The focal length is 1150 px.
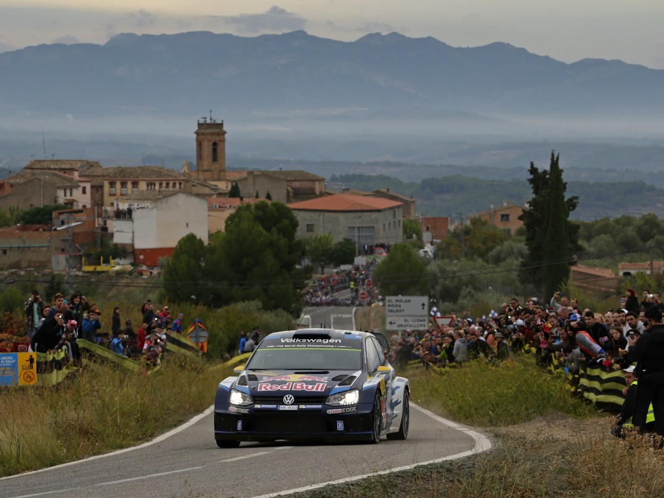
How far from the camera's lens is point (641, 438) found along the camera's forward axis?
1064cm

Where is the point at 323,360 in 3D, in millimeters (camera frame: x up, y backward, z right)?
(-1340, -13859, -103)

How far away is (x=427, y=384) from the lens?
2549 cm

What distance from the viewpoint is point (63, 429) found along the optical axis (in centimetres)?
1409

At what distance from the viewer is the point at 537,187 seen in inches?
3061

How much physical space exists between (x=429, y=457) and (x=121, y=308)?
36.8 metres

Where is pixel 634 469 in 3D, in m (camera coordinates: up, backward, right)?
(-1.90, -9.96, 2.61)

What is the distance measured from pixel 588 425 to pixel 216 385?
420 inches

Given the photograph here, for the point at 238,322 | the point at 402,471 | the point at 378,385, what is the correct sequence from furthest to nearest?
the point at 238,322 → the point at 378,385 → the point at 402,471

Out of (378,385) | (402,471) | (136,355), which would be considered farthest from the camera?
(136,355)

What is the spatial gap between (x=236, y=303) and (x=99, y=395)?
56.9 metres

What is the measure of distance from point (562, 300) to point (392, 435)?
11300mm

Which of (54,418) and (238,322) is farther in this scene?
(238,322)

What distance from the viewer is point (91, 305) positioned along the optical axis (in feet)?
89.9

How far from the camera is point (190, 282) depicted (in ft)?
260

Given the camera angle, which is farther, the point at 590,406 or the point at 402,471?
the point at 590,406

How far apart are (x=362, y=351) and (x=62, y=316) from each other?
299 inches

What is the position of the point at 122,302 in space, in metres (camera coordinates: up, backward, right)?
(-2.45, -52.38, -9.53)

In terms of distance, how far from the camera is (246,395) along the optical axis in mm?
12999

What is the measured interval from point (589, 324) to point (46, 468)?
28.4 feet

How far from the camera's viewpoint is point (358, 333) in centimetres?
1468

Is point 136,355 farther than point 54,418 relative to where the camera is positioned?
Yes

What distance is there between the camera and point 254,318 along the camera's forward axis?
5946 centimetres
